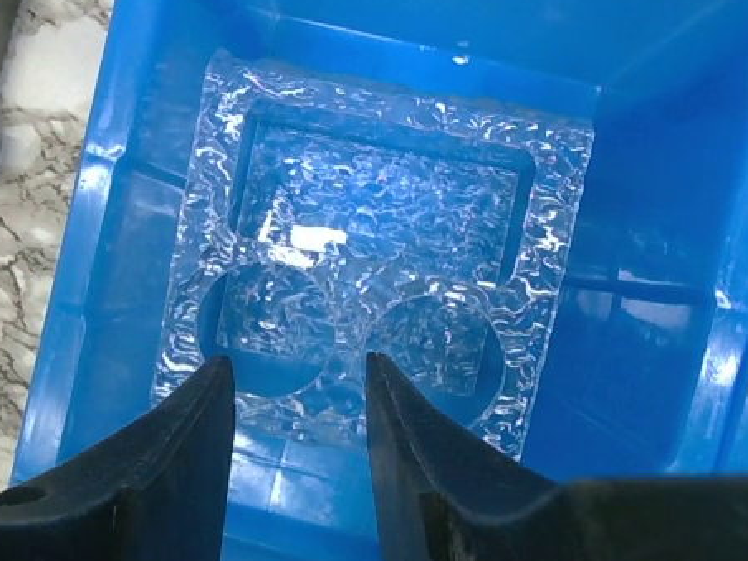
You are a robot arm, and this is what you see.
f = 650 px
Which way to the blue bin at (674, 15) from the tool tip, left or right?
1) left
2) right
2

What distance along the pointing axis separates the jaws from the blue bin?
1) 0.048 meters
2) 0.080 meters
2

